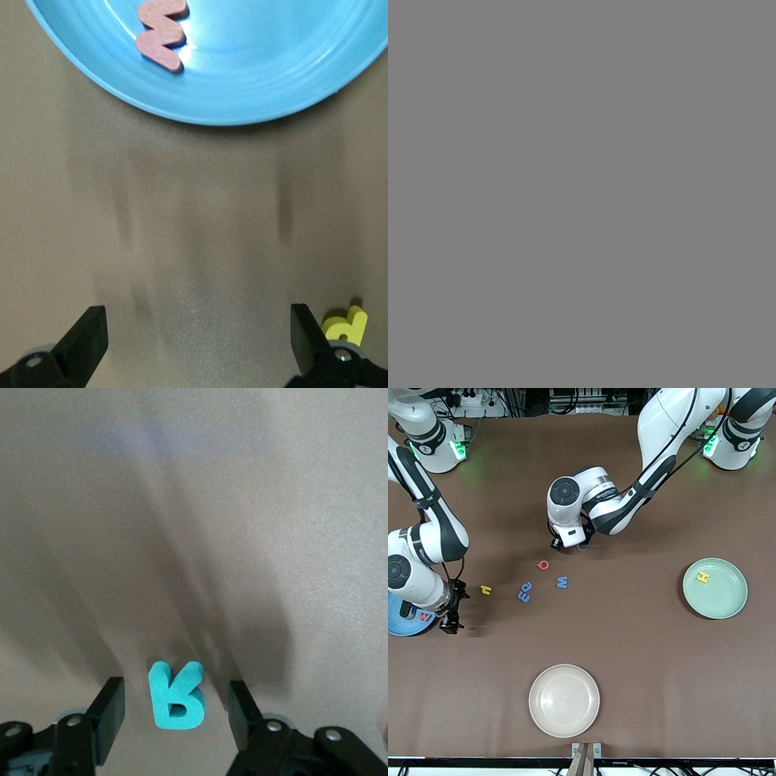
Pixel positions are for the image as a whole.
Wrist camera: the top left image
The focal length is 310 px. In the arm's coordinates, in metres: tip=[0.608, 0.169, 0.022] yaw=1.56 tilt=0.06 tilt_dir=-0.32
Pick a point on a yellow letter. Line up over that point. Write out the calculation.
Yellow letter: pixel (346, 326)
Where the gripper would land: (202, 284)
Offset right in the image: about 0.087 m
Offset up in the image: about -0.026 m
Image right, in the arm's axes = (cos(yaw), sin(yaw)) = (cos(1.56), sin(1.56)) = (0.011, 1.000)
Image up, in the arm's axes = (-sin(yaw), cos(yaw)) = (-1.000, 0.011)
Move = offset right * image right + offset up * image up = 0.087 * (0.011, 1.000) + (-0.026) * (-1.000, 0.011) = (0.027, 0.087) m
Target = tip + move = (0.608, 0.169) + (0.027, 0.087) = (0.635, 0.256) m
Length of the move = sqrt(0.027^2 + 0.087^2) = 0.091 m
Lined up to begin with (within 0.02 m)? 0.091 >= 0.02, so no
